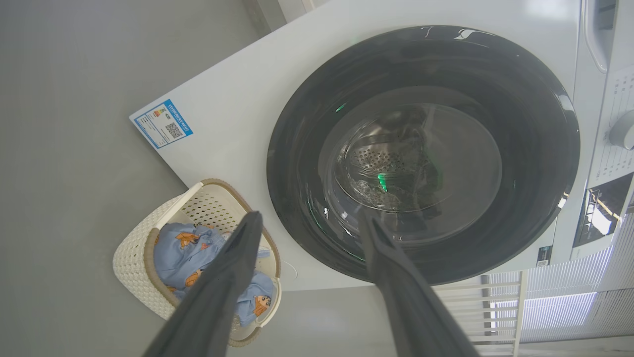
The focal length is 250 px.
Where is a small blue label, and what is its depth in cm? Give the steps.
Location: (164, 127)
Endpoints: (152, 108), (172, 141)
Size in the image = sqrt((172 - 152)^2 + (141 - 108)^2) = 39 px
Actual size: about 6.5 cm
Depth = focal length * actual size / size in the image = 250 * 6.5 / 39 = 41.7 cm
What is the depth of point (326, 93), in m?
0.338
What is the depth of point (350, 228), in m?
0.507
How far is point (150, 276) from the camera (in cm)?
31.7
